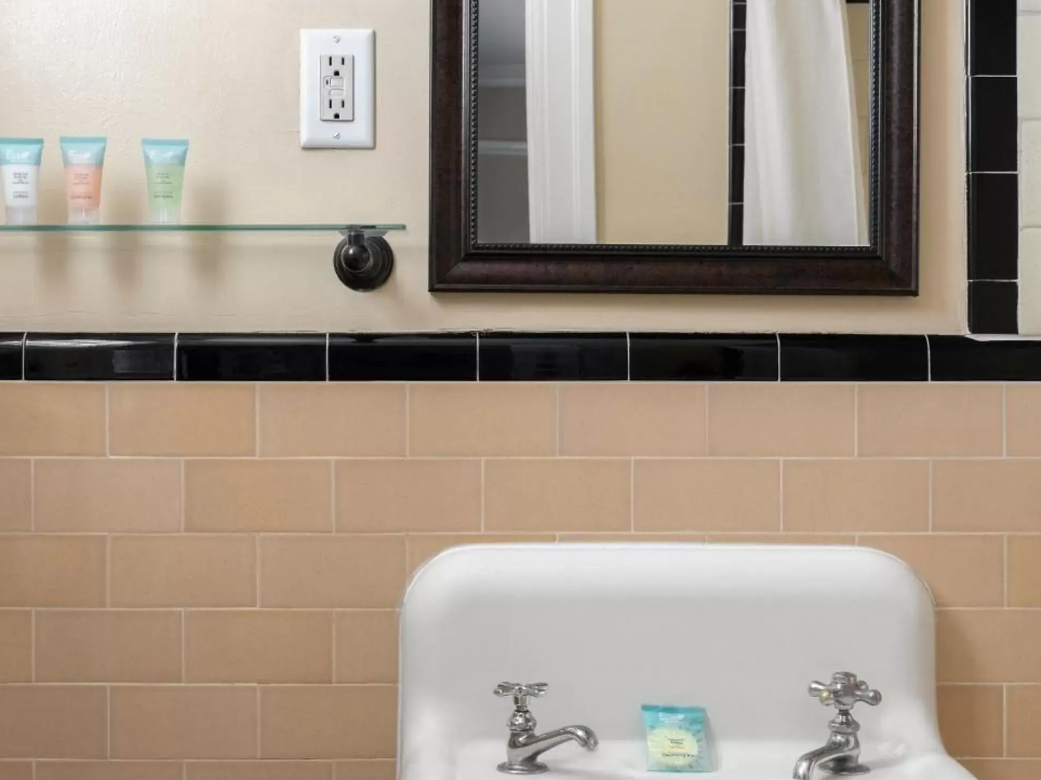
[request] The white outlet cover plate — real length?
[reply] 0.12 meters
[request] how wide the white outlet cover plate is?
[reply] 0.07 meters
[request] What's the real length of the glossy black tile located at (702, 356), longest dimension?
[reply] 0.15 meters
